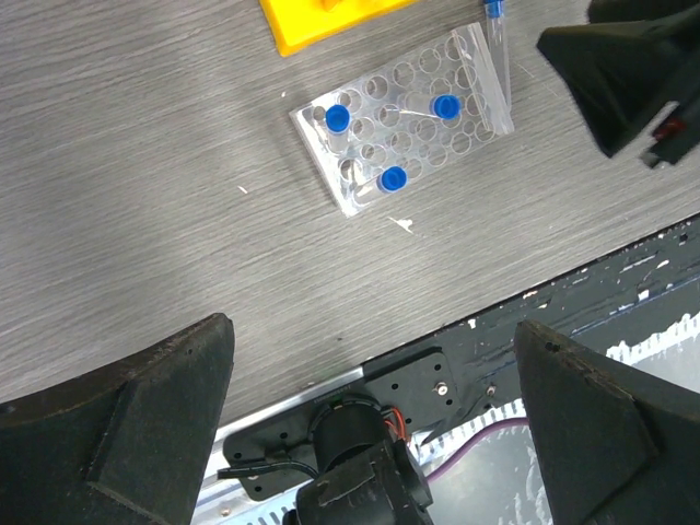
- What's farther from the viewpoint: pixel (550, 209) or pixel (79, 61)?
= pixel (550, 209)
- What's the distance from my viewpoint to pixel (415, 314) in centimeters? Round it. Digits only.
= 39
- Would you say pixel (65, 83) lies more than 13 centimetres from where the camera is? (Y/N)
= Y
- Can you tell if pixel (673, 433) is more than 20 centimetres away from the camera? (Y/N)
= N
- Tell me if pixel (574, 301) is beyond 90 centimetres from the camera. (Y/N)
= N
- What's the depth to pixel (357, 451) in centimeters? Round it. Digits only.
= 34
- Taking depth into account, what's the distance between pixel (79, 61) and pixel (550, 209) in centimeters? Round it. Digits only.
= 35
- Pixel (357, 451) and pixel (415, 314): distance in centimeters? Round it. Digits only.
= 12
